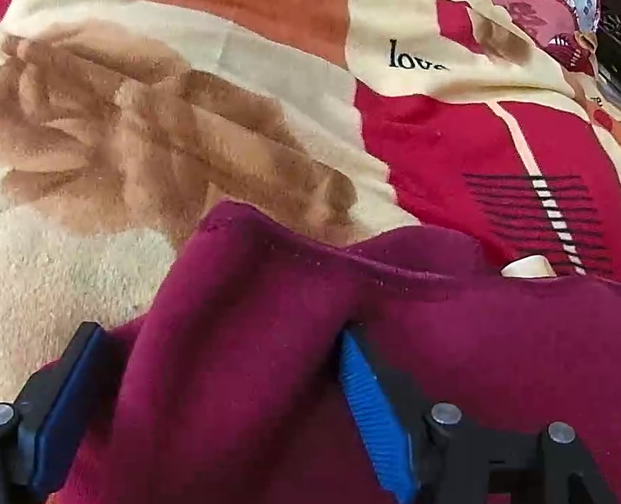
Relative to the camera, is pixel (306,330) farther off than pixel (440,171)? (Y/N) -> N
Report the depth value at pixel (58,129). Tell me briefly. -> 6.2 inches from the camera.
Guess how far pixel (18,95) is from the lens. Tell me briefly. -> It's roughly 6.1 inches from the lens.
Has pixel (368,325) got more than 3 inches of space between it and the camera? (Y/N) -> Y
